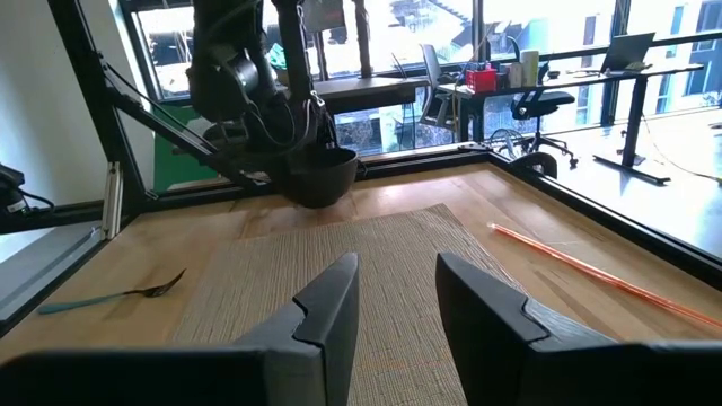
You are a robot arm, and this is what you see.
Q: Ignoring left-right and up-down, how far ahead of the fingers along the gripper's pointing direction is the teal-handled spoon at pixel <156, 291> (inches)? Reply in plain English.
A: 11.4 in or so.
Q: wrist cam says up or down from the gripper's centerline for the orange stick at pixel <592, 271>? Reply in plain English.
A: Down, in its own frame.
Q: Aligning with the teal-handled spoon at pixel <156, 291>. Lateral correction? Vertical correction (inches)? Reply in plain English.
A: Go 10.7 in left and 8.1 in down.
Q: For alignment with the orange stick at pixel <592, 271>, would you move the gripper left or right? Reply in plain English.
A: Pretty sure it's right.
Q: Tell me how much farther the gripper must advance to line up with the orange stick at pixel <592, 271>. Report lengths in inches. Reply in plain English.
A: 9.8 in forward.
